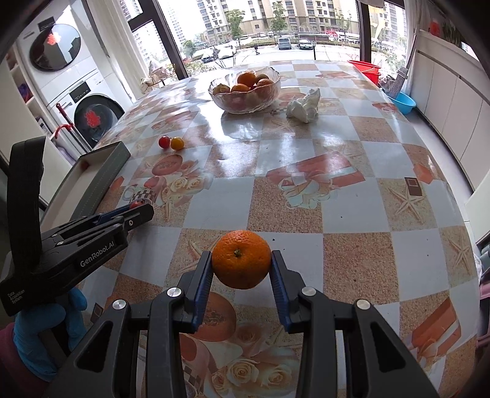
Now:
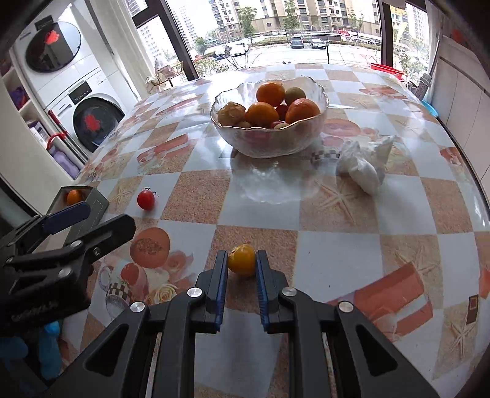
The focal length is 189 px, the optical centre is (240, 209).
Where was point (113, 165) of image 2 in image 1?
[129, 135]
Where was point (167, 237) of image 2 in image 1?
[180, 157]
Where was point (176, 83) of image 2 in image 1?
[169, 83]
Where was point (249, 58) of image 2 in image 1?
[236, 60]
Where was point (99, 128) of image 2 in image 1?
[99, 124]
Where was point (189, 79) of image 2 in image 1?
[180, 79]
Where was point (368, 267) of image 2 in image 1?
[305, 152]
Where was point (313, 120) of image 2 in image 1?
[267, 87]
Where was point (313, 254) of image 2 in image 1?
[269, 148]
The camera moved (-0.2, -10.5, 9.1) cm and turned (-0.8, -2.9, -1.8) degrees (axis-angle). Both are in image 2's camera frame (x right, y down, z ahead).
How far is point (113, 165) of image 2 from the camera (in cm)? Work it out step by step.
Match in image 1: (129, 135)
Lens distortion: too large to triangulate
Estimated depth ≈ 28.5 cm
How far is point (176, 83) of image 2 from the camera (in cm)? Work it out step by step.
Match in image 1: (169, 83)
Lens distortion: too large to triangulate
Estimated depth ≈ 130.0 cm
